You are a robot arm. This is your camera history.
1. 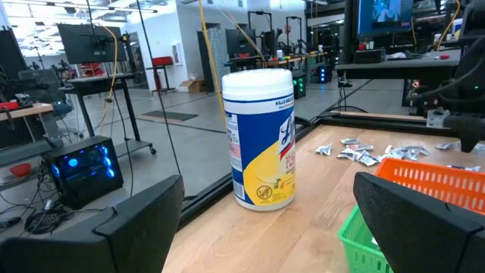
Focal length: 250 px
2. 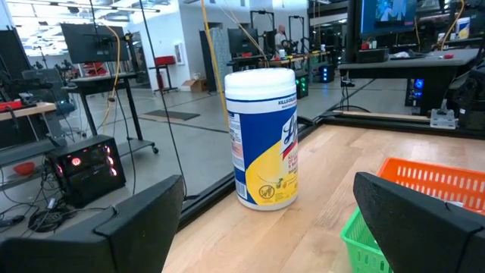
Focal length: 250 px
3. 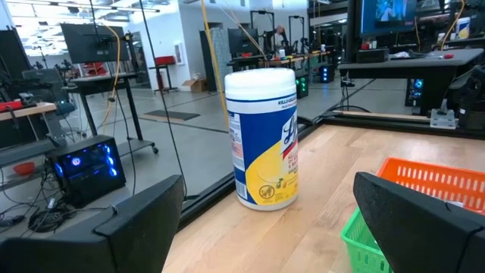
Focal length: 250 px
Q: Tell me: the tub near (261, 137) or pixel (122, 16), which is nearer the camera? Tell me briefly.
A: It looks like the tub near (261, 137) is nearer.
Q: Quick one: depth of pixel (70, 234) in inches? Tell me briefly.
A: 2.3 in.
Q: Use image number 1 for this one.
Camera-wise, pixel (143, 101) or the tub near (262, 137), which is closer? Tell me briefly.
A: That would be the tub near (262, 137).
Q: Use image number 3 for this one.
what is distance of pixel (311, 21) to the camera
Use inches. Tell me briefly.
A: Its depth is about 183.0 in.
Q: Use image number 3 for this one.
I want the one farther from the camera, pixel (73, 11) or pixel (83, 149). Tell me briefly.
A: Pixel (73, 11), I'd say.
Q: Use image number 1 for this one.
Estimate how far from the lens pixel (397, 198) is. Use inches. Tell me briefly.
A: About 3.1 in from the camera.
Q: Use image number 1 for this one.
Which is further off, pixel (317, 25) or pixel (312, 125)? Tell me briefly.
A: Looks like pixel (317, 25).
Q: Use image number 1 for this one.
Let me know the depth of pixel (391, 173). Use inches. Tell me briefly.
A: Somewhere near 15.6 in.
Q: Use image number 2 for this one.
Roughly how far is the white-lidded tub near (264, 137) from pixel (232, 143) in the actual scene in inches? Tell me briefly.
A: roughly 2.2 in
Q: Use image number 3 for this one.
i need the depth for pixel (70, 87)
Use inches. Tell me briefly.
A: 76.9 in, roughly.
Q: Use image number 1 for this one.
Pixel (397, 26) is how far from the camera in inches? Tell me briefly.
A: It's about 42.4 in away.
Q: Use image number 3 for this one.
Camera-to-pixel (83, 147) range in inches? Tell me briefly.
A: Depth: 67.4 in.
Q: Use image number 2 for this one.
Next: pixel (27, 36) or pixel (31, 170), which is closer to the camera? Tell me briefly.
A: Pixel (31, 170) sits closer.
